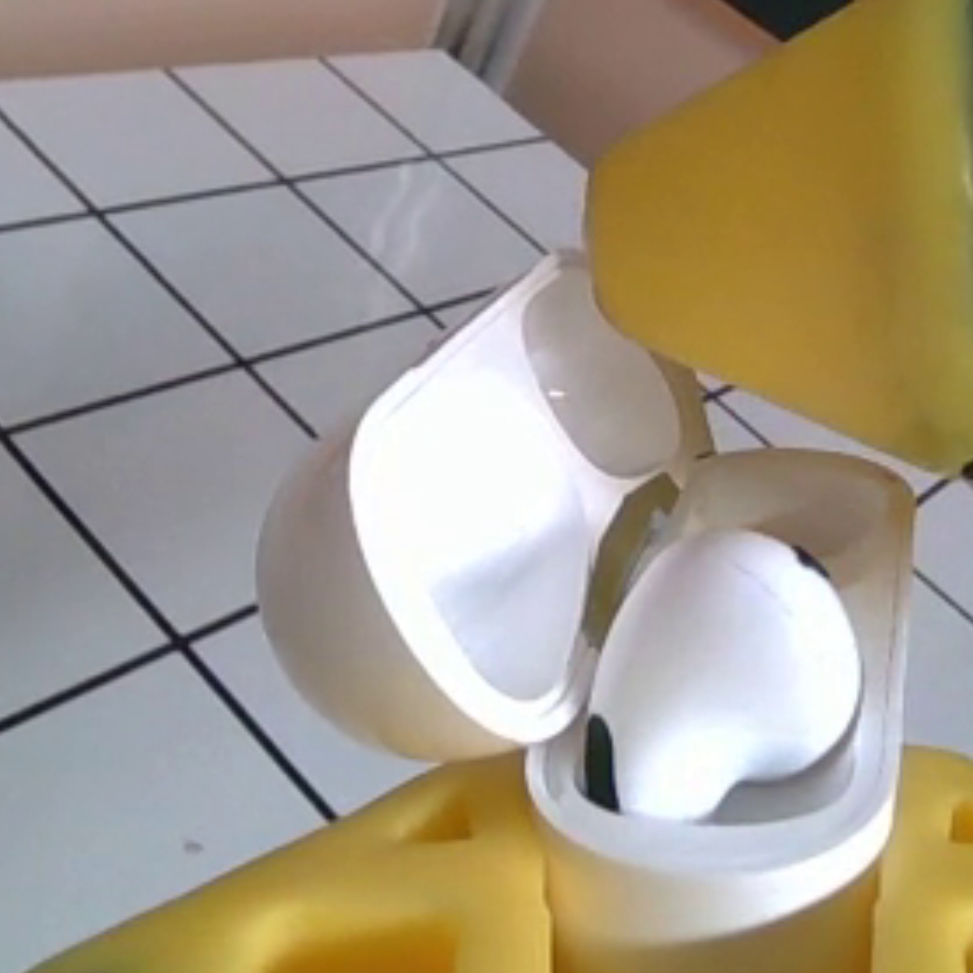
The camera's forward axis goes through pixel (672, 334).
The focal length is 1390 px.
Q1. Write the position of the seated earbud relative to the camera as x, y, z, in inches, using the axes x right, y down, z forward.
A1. 0.1, 0.7, 3.0

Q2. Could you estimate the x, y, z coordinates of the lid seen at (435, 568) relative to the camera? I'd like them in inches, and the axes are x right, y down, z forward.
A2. -0.5, 0.5, 3.2

